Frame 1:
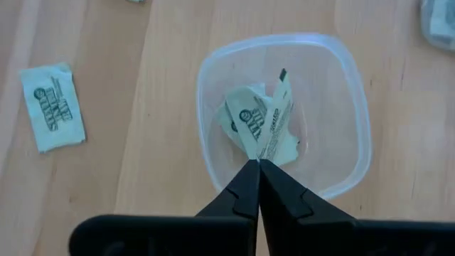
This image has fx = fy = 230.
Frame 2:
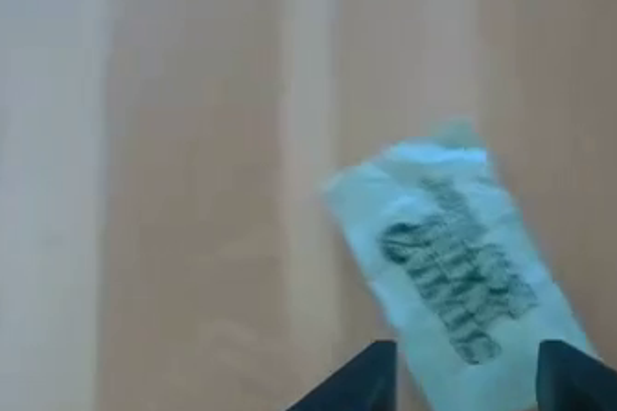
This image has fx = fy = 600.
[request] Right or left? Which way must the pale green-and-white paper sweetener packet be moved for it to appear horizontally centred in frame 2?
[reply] left
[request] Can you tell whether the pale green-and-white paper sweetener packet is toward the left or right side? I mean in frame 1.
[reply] left
